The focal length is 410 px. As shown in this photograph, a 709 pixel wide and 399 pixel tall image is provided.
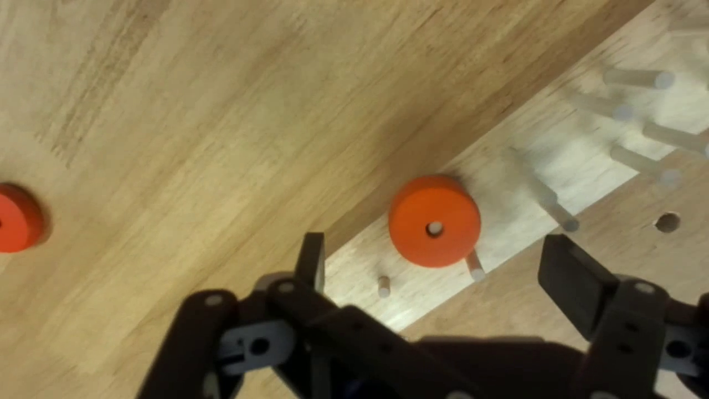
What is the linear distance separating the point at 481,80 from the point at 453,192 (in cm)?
5.1

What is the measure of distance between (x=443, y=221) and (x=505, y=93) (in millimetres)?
62

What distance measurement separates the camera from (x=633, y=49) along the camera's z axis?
0.499 ft

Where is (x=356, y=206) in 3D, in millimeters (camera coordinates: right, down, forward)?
(0, 2, 197)

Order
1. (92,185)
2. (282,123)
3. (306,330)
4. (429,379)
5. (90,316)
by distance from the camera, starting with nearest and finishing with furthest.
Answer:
(429,379) < (306,330) < (282,123) < (92,185) < (90,316)

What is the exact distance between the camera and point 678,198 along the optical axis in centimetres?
18.0

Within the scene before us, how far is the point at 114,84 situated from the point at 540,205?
20.1 cm

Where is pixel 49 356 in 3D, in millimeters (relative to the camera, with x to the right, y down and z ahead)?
(-189, 95, 250)

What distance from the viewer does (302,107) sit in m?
0.184

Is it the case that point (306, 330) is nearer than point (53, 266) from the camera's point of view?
Yes

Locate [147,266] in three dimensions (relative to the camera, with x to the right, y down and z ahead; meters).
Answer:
(-0.113, 0.035, 0.221)

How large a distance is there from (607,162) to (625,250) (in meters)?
0.050

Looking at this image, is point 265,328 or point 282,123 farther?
point 282,123

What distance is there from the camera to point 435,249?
0.170m

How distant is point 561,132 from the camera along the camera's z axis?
6.51 inches

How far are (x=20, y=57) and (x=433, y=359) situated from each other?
0.228 meters

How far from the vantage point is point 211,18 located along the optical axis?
0.577ft

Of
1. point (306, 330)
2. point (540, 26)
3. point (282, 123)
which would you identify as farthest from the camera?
point (282, 123)

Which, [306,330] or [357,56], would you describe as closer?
[306,330]

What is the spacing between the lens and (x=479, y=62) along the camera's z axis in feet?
0.559

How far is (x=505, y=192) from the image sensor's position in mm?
178

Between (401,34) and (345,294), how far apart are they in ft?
0.405

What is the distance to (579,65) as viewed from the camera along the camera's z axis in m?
0.157
